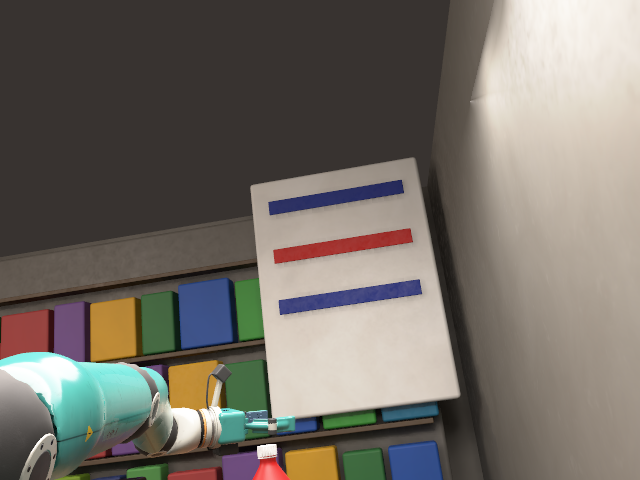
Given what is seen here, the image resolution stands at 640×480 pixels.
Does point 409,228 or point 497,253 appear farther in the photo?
point 409,228

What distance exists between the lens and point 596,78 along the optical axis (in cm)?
89.6

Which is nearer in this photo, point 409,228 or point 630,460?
point 630,460

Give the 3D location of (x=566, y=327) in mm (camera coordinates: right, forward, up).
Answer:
(554, 1250, -197)

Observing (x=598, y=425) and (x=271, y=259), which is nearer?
(x=598, y=425)

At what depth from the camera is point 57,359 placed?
423mm

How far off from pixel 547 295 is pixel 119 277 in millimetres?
2603

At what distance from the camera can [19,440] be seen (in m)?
0.309

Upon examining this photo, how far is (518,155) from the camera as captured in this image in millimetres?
1415

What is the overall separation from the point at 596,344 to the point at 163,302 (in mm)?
2470

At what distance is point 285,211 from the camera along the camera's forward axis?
308.3cm

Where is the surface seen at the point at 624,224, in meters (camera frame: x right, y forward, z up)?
(0.481, 0.879, 0.024)

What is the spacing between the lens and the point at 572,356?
1.241 meters

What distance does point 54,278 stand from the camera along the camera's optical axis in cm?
334.8

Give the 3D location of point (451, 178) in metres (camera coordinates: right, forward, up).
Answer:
(0.612, 2.590, 0.286)

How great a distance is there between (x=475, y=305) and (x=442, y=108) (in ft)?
2.954

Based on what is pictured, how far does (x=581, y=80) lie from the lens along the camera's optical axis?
0.955m

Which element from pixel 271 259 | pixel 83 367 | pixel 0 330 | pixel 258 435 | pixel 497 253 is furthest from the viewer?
pixel 0 330

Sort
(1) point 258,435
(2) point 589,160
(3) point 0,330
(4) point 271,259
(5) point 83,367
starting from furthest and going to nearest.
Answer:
(3) point 0,330 → (4) point 271,259 → (1) point 258,435 → (2) point 589,160 → (5) point 83,367

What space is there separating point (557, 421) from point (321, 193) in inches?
74.42

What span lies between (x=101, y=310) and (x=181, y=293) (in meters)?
0.474

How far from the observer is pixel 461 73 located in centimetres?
197.1

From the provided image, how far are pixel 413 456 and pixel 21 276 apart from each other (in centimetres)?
250.9
